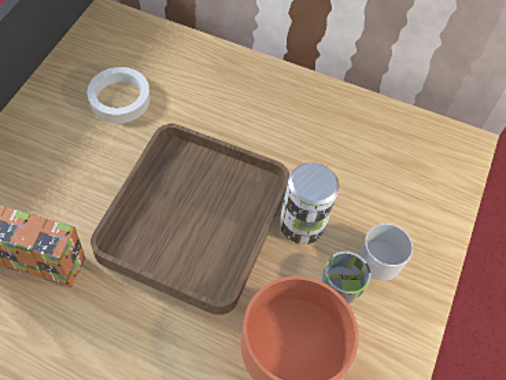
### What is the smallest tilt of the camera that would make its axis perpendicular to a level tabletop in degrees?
32°

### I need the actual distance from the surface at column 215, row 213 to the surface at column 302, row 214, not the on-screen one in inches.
6 inches

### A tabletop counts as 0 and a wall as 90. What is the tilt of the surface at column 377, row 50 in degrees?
90°

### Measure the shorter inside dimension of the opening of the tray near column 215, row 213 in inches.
8 inches

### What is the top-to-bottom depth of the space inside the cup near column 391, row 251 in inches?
2 inches

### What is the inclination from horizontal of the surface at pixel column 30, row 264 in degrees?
90°

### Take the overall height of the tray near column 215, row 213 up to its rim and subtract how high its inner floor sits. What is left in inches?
1 inch

